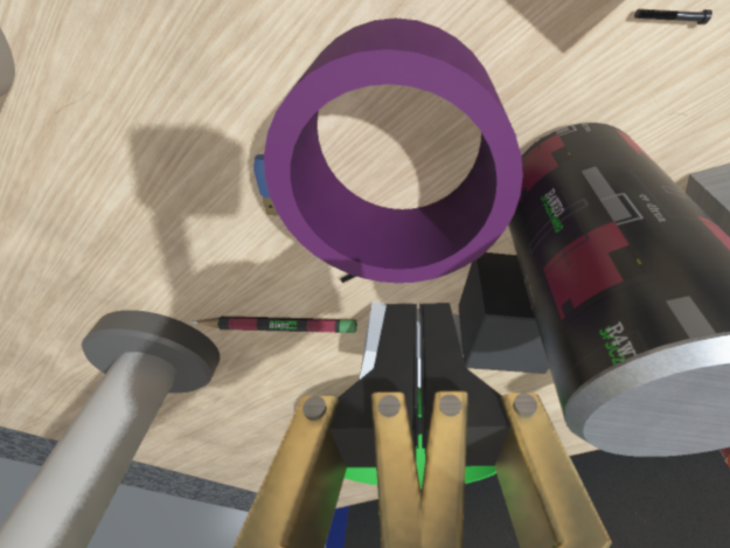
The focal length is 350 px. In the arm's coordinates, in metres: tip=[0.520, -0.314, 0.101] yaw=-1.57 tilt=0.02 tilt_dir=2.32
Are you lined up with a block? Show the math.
Block: pixel (499, 318)
Spot straight below the gripper: (419, 162)
Gap right in the picture ≈ 0.040 m
Gap up in the picture ≈ -0.058 m
Picture right, in the arm's axes = (cos(yaw), sin(yaw)) = (cos(-1.57), sin(-1.57)) = (0.001, -1.000)
Picture up, in the arm's axes = (-sin(yaw), cos(yaw)) = (1.000, 0.001)
Move = gap right * picture right + gap up * picture up = 0.040 * (0.001, -1.000) + (-0.058) * (1.000, 0.001) = (-0.058, -0.040) m
Target = tip + move = (0.520, -0.314) + (-0.058, -0.040) = (0.462, -0.354) m
Length of the move = sqrt((-0.058)^2 + (-0.040)^2) = 0.070 m
Lined up (within 0.02 m)? 0.070 >= 0.02, so no
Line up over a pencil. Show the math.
Pencil: pixel (280, 324)
Spot straight below the gripper: (419, 162)
Gap right in the picture ≈ -0.100 m
Gap up in the picture ≈ -0.118 m
Picture right, in the arm's axes = (cos(yaw), sin(yaw)) = (cos(-1.57), sin(-1.57)) = (0.001, -1.000)
Picture up, in the arm's axes = (-sin(yaw), cos(yaw)) = (1.000, 0.001)
Move = gap right * picture right + gap up * picture up = -0.100 * (0.001, -1.000) + (-0.118) * (1.000, 0.001) = (-0.118, 0.100) m
Target = tip + move = (0.520, -0.314) + (-0.118, 0.100) = (0.402, -0.214) m
Length of the move = sqrt((-0.118)^2 + 0.100^2) = 0.155 m
Lined up to begin with (within 0.02 m)? 0.155 >= 0.02, so no
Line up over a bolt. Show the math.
Bolt: pixel (675, 15)
Spot straight below the gripper: (419, 162)
Gap right in the picture ≈ 0.093 m
Gap up in the picture ≈ 0.059 m
Picture right, in the arm's axes = (cos(yaw), sin(yaw)) = (cos(-1.57), sin(-1.57)) = (0.001, -1.000)
Picture up, in the arm's axes = (-sin(yaw), cos(yaw)) = (1.000, 0.001)
Move = gap right * picture right + gap up * picture up = 0.093 * (0.001, -1.000) + 0.059 * (1.000, 0.001) = (0.059, -0.093) m
Target = tip + move = (0.520, -0.314) + (0.059, -0.093) = (0.579, -0.407) m
Length of the move = sqrt(0.059^2 + (-0.093)^2) = 0.110 m
Lined up to begin with (within 0.02 m)? 0.110 >= 0.02, so no
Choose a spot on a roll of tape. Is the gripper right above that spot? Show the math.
Roll of tape: pixel (365, 223)
Spot straight below the gripper: (419, 162)
Gap right in the picture ≈ -0.028 m
Gap up in the picture ≈ -0.022 m
Picture right, in the arm's axes = (cos(yaw), sin(yaw)) = (cos(-1.57), sin(-1.57)) = (0.001, -1.000)
Picture up, in the arm's axes = (-sin(yaw), cos(yaw)) = (1.000, 0.001)
Move = gap right * picture right + gap up * picture up = -0.028 * (0.001, -1.000) + (-0.022) * (1.000, 0.001) = (-0.022, 0.028) m
Target = tip + move = (0.520, -0.314) + (-0.022, 0.028) = (0.498, -0.286) m
Length of the move = sqrt((-0.022)^2 + 0.028^2) = 0.036 m
Lined up (within 0.02 m)? 0.036 >= 0.02, so no
